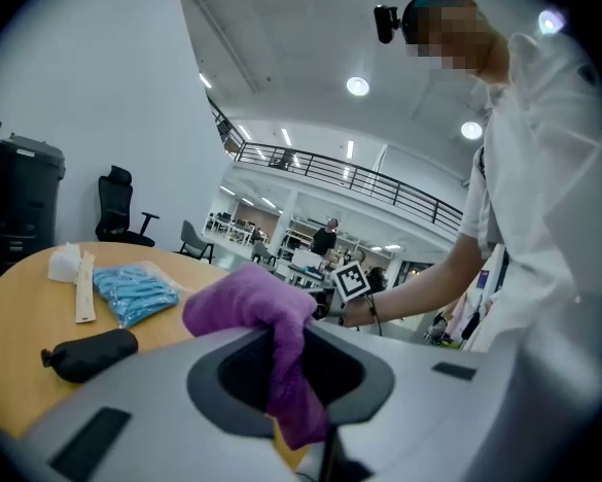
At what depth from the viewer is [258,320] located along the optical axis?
0.285 ft

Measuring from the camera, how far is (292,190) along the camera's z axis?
3.944 meters

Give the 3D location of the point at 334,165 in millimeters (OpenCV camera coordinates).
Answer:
(992, -2157, 4166)

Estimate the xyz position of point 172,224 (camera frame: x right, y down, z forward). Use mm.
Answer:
(-1995, -275, 1950)

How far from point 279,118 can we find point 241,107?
1617 mm

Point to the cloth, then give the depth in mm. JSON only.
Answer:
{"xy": [260, 312], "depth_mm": 86}

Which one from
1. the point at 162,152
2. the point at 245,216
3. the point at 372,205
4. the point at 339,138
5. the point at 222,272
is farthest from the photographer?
the point at 245,216

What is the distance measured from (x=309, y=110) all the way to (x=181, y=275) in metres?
5.330

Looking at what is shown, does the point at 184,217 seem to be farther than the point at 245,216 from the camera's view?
No

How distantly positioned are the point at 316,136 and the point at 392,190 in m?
3.249

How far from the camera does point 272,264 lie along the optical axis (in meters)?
2.793

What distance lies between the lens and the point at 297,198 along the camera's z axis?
4.383m

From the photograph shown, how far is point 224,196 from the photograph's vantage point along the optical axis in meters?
5.355

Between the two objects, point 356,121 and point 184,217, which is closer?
point 184,217

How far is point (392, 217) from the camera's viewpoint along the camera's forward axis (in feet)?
11.470

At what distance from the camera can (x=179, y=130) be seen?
4.717ft

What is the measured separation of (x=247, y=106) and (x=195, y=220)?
15.405ft

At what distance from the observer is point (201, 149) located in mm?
1943
